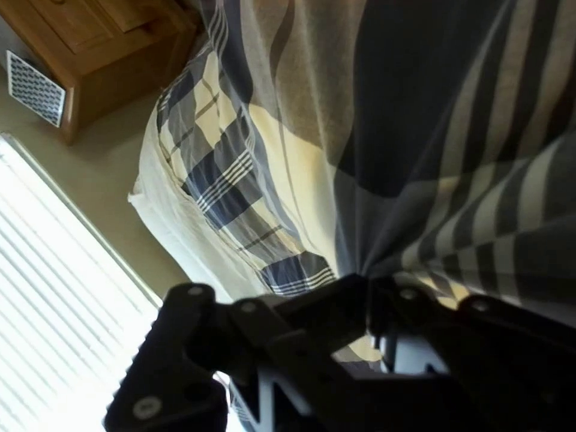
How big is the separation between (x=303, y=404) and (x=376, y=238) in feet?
0.21

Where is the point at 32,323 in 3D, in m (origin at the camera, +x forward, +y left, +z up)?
(1.523, 0.894, -0.377)

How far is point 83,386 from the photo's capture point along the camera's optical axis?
1529 mm

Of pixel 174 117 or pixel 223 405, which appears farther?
pixel 174 117

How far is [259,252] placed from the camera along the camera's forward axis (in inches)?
42.49

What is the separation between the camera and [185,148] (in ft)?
3.37

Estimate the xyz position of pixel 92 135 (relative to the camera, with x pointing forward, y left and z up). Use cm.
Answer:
(177.0, 79.2, 32.6)

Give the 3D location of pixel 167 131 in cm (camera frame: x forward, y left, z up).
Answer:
(108.1, 29.8, 20.9)

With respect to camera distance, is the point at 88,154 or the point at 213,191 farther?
the point at 88,154

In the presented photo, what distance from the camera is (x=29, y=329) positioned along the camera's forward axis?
1.51 meters

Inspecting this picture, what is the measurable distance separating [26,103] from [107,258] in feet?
2.16

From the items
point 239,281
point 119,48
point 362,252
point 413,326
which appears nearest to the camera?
point 413,326

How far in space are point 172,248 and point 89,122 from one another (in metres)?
0.69

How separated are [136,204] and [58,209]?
40.9 cm

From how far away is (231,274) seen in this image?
1.27m

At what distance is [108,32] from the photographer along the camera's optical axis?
1.58 m

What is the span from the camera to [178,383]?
0.09 metres

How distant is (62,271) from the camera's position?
1.60 meters

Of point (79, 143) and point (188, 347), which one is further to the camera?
point (79, 143)

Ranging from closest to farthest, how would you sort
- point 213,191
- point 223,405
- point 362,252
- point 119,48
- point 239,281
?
point 223,405
point 362,252
point 213,191
point 239,281
point 119,48

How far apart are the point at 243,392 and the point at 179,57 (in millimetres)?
1934

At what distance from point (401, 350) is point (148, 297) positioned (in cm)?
168.2

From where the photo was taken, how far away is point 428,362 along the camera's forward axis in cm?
10.2
